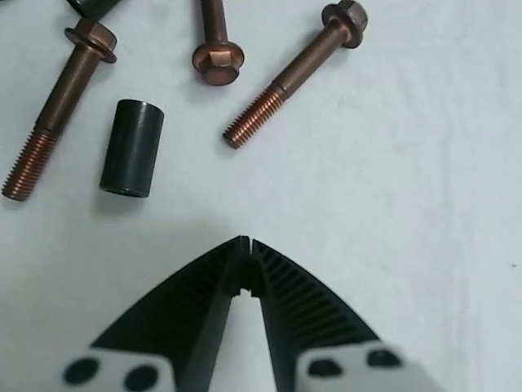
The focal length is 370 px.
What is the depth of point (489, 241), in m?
0.14
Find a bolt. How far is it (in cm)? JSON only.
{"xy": [297, 74], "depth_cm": 14.2}
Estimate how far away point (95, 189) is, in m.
0.14
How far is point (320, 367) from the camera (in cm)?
7.7
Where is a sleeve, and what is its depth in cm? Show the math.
Location: (131, 148)
Edge pixels: (123, 194), (141, 101)
Span in pixels = sqrt((141 - 123)**2 + (194 - 101)**2) = 95 px
True span ~ 3.4 cm
Depth = focal length * true span / span in pixels = 370 * 3.4 / 95 = 13.2 cm
